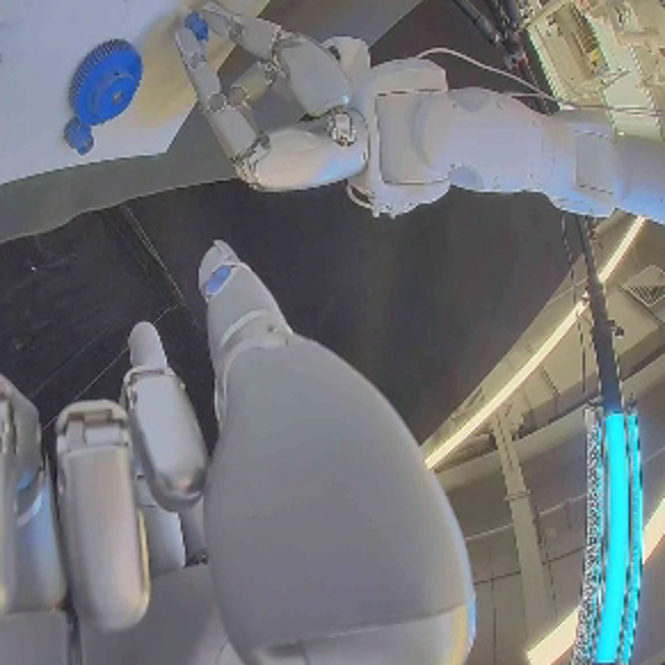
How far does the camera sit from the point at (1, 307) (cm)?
I'd say 42 centimeters.
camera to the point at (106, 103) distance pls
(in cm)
17 centimeters, roughly.
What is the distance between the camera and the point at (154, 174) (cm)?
35 centimeters or so.
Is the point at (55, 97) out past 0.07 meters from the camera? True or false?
True
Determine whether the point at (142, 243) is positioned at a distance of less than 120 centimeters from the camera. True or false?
True
